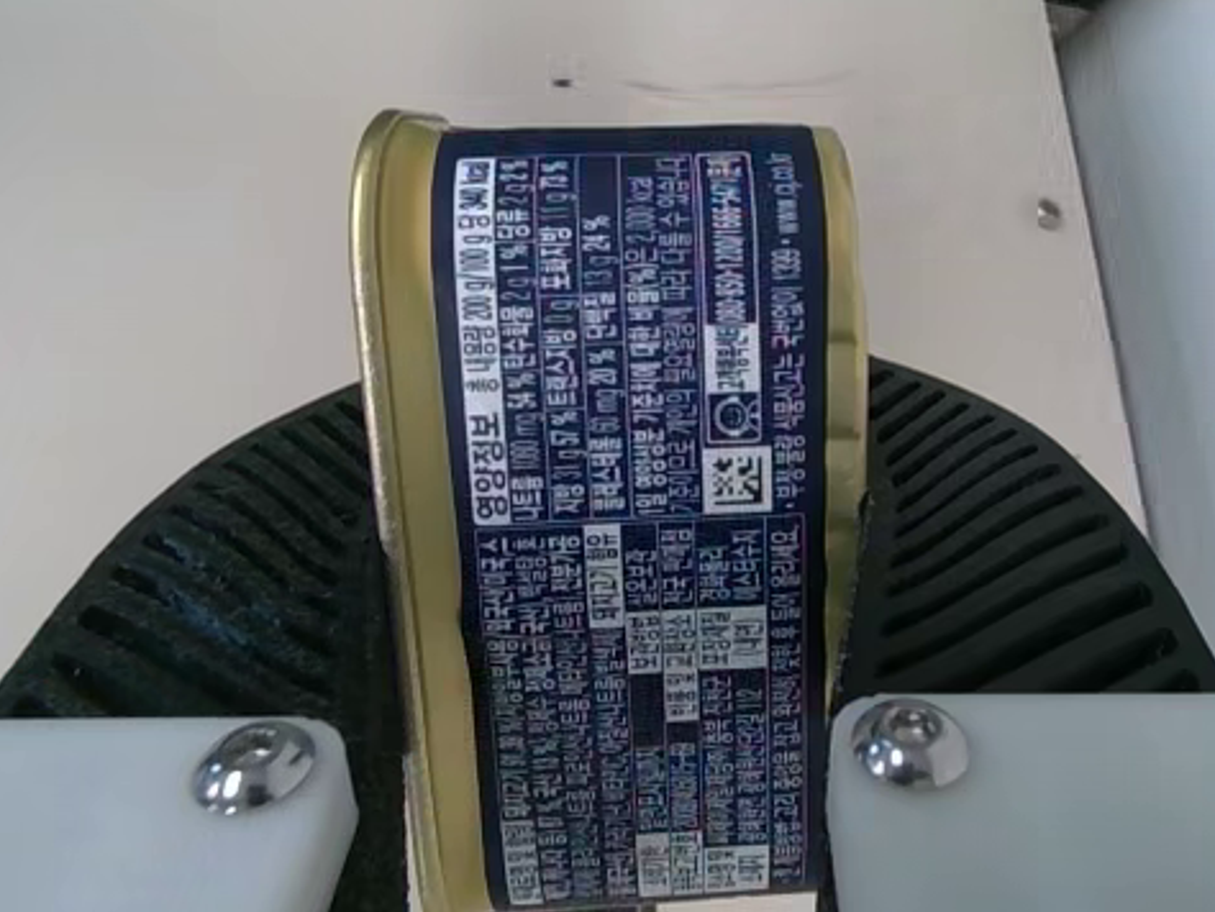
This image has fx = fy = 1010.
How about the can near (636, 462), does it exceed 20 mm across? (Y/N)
Y
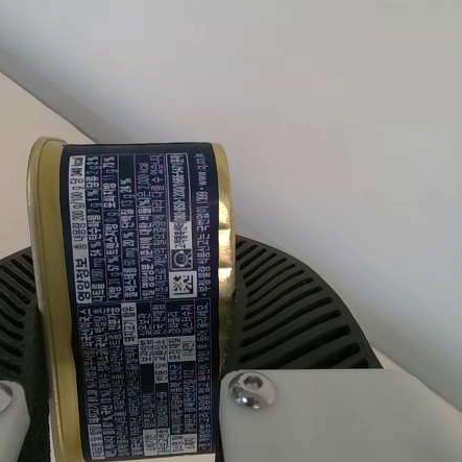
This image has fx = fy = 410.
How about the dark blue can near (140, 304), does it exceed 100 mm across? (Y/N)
N
